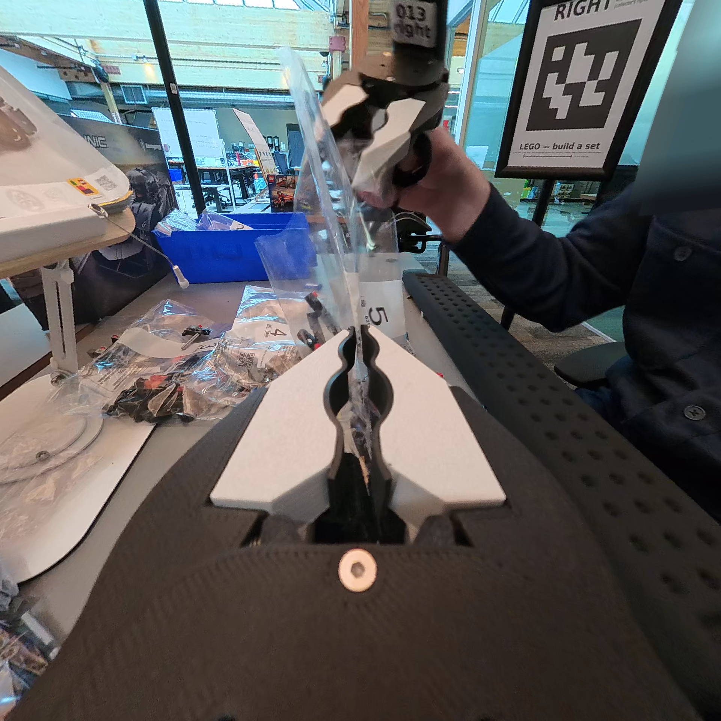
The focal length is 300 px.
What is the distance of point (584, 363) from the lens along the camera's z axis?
0.557 meters

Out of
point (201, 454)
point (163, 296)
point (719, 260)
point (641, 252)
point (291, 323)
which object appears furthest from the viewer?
point (163, 296)

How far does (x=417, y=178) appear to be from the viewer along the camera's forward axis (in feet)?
0.934

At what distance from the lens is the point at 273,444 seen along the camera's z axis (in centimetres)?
7.6

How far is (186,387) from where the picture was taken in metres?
0.300

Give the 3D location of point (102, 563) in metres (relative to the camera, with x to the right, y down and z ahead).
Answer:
(-0.162, 0.128, 0.191)

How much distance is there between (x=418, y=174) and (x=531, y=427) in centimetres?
25.3

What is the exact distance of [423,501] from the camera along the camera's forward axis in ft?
0.213

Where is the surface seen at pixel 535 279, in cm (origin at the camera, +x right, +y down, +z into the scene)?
(22.5, -10.4, 38.9)

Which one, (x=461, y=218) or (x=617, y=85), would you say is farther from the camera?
(x=617, y=85)

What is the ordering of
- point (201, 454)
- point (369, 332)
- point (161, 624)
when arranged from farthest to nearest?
point (369, 332) > point (201, 454) > point (161, 624)

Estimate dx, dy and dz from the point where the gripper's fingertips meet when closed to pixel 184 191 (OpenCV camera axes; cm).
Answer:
(-259.1, -247.6, 430.3)

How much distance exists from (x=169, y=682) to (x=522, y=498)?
65mm

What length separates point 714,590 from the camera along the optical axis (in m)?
0.167

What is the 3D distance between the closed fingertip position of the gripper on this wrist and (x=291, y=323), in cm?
7.1

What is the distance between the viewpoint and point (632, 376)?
1.220 ft

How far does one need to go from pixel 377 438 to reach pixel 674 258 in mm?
411

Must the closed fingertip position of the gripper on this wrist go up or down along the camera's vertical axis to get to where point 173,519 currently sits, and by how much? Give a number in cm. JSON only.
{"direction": "down", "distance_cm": 4.7}

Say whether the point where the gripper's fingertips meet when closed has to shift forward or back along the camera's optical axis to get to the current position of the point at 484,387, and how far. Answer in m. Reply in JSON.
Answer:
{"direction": "forward", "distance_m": 0.172}

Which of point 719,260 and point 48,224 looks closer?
point 48,224

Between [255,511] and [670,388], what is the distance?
428mm

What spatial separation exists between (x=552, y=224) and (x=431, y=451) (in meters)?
5.048

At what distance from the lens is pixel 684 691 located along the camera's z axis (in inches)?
5.57

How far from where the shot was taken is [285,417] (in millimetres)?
84

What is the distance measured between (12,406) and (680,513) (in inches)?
22.58

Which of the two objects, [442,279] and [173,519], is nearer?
[173,519]

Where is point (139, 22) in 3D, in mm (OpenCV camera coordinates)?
(-3338, -5111, 4577)
